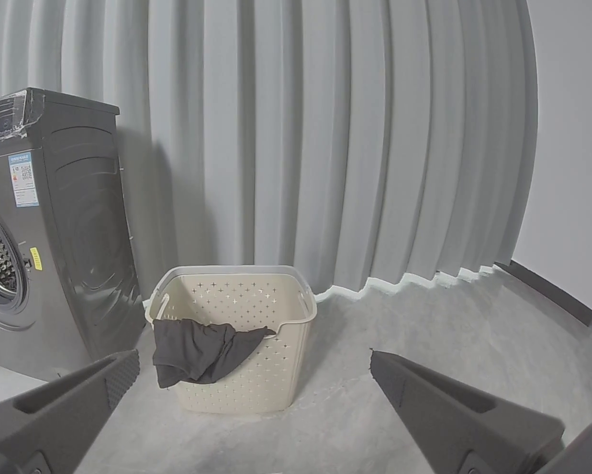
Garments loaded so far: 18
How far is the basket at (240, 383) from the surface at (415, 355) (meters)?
Roughly 0.676m

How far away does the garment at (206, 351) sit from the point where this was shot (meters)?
Roughly 0.455m

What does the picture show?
A robot gripper faces a cream laundry basket with a dark cloth over its rim, beside a dark grey washing machine and in front of a grey curtain.

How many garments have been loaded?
18 garments

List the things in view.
Basket, dark cloth, washing machine, curtain, floor, wall, gripper jaws

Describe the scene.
A cream plastic laundry basket sits on a grey floor with a dark cloth draped over its front edge. A dark grey front-loading washing machine stands to the left, and pale grey curtains hang behind. Two dark gripper jaws reach in from the lower corners.

